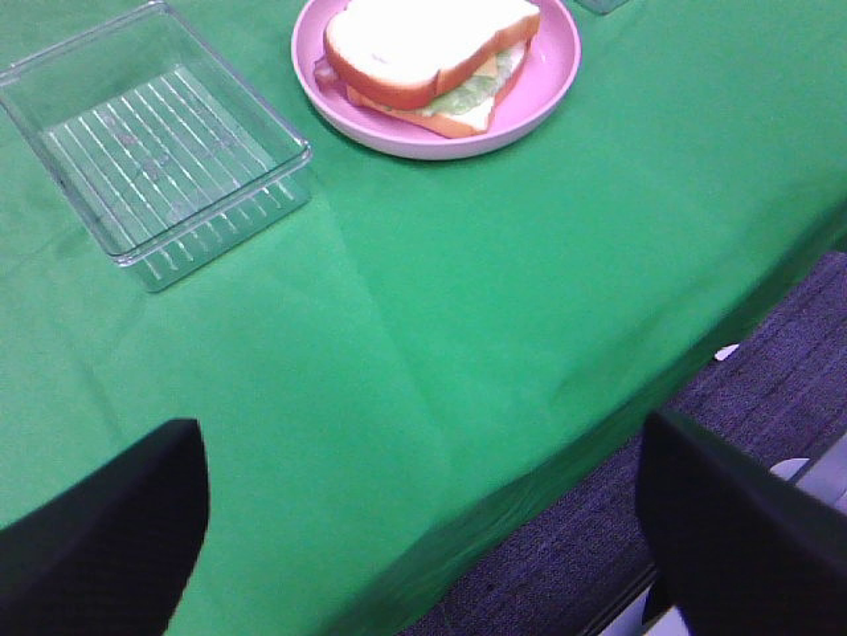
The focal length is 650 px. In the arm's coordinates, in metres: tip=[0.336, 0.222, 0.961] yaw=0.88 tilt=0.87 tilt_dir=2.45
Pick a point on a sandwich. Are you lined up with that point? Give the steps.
Sandwich: at (433, 60)
Where the gripper would land if lowered straight down: (409, 590)
Error right in the image ~ 0.011 m
Error up in the image ~ 0.314 m
Image right, in the arm's axes = (cos(yaw), sin(yaw)) = (cos(0.88), sin(0.88)) = (0.637, 0.771)
Image up, in the arm's axes = (-sin(yaw), cos(yaw)) = (-0.771, 0.637)
Move = error right * image right + error up * image up = 0.011 * (0.637, 0.771) + 0.314 * (-0.771, 0.637) = (-0.235, 0.208) m
Target = tip + move = (0.336, 0.222) + (-0.235, 0.208) = (0.101, 0.430) m
Distance to move = sqrt((-0.235)**2 + 0.208**2) = 0.314 m
Lined up (within 0.02 m)? 0.314 >= 0.02, so no
